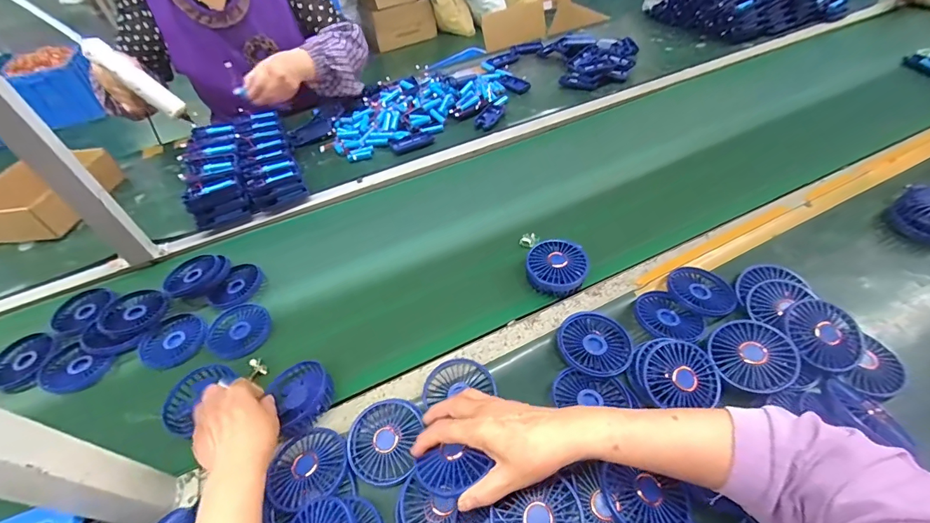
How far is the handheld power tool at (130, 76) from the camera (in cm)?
74.0
